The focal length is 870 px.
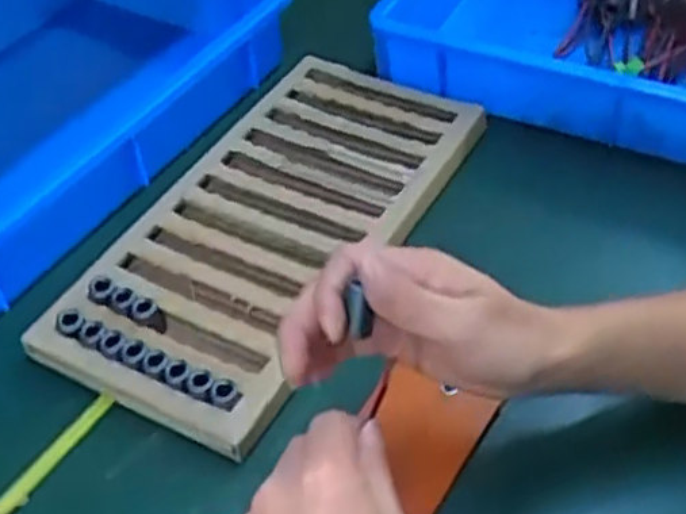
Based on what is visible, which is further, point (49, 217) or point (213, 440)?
point (49, 217)

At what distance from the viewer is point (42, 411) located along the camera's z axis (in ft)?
1.833

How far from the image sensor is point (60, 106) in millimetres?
934

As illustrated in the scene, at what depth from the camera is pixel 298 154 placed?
0.686 meters

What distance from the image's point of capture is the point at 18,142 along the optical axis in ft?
3.191

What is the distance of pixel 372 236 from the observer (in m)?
0.629

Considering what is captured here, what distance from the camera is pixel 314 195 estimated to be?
658 millimetres

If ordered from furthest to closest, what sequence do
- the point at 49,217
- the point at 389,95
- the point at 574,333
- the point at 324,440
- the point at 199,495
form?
the point at 389,95 > the point at 49,217 > the point at 199,495 > the point at 574,333 > the point at 324,440

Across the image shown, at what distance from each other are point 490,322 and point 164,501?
8.98 inches

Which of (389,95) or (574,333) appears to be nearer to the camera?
(574,333)

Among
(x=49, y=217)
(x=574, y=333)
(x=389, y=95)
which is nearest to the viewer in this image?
(x=574, y=333)

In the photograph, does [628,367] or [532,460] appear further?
[532,460]

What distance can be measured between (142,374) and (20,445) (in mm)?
85

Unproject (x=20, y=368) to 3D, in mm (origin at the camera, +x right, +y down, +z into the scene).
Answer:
(-210, 73, 573)

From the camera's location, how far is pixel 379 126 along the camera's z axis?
0.712 metres

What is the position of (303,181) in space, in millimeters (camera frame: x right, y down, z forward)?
(-30, -58, 671)

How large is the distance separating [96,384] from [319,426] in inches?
8.38

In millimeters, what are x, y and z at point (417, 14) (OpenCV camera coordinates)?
(66, -216, 775)

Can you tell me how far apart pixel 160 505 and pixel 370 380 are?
0.144 meters

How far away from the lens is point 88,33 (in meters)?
0.825

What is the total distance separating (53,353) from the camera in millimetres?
562

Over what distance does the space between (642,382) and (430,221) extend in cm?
22.7

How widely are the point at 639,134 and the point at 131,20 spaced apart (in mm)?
470
